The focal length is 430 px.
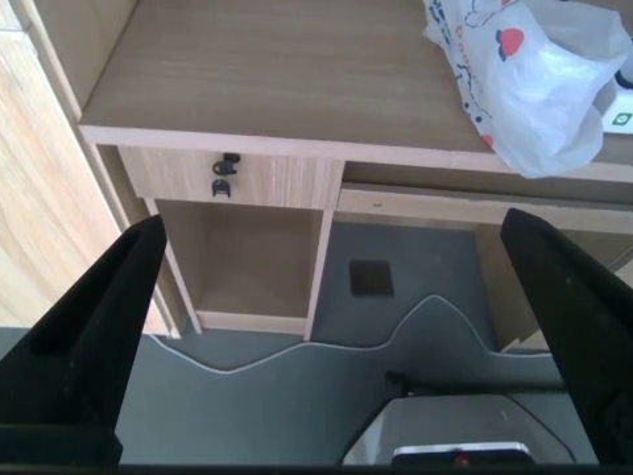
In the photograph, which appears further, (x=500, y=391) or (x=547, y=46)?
(x=500, y=391)

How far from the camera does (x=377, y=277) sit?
4.002 feet

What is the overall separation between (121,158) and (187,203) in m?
0.29

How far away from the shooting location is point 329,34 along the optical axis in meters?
0.65

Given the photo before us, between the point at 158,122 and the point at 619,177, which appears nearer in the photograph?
the point at 158,122

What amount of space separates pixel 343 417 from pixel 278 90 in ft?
2.50

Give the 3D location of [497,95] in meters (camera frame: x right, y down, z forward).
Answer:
(0.185, -0.145, 0.457)

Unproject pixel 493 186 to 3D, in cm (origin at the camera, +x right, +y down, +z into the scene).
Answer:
(25.7, -7.3, 64.7)

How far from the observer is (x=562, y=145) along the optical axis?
0.46m

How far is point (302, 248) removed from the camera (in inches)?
43.75

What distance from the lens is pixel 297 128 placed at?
0.52m

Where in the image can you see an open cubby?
[252, 264]

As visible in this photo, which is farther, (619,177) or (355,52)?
(355,52)

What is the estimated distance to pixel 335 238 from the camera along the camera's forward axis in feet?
4.22

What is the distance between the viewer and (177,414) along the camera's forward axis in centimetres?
96.6

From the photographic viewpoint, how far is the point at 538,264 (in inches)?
4.86

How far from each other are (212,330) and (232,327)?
5.9 centimetres

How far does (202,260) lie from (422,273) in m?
0.62
